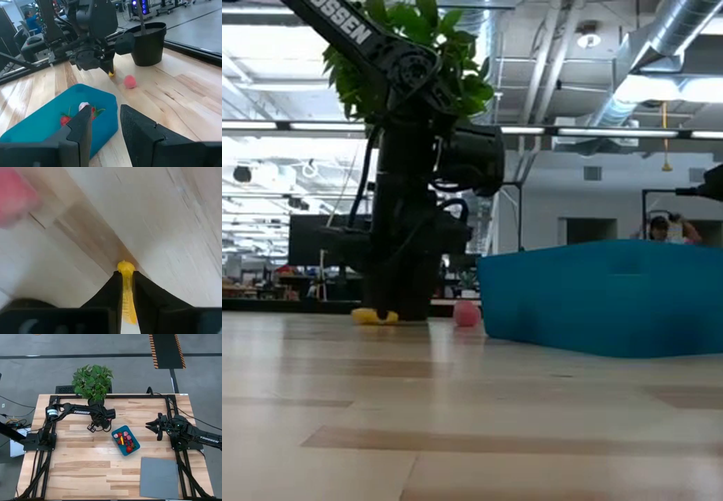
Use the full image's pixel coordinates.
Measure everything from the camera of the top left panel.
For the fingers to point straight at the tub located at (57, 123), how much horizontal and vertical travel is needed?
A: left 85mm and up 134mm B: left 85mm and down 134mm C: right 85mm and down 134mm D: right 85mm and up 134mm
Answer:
B
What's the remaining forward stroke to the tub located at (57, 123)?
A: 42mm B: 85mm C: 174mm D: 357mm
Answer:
C
